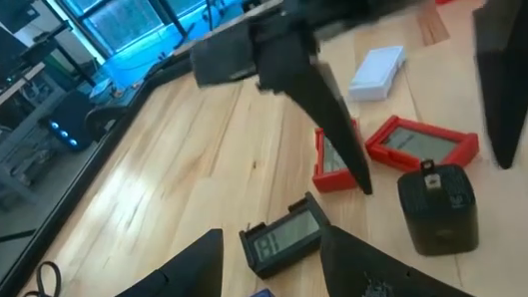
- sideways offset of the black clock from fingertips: Right 1.2 centimetres
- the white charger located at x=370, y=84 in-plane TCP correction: Right 10.1 centimetres and up 4.0 centimetres
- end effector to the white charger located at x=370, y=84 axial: 20.3 centimetres
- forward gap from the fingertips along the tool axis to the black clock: 9.9 centimetres
